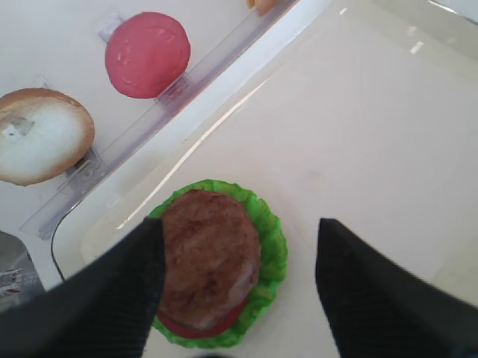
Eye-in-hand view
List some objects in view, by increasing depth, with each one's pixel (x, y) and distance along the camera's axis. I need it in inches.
- brown toy burger patty: [213, 246], 9.2 in
- red toy tomato slice: [179, 330], 9.7 in
- white plastic tray: [367, 122], 11.3 in
- toy burger bun: [44, 133], 12.7 in
- white plastic tray: [58, 45], 17.7 in

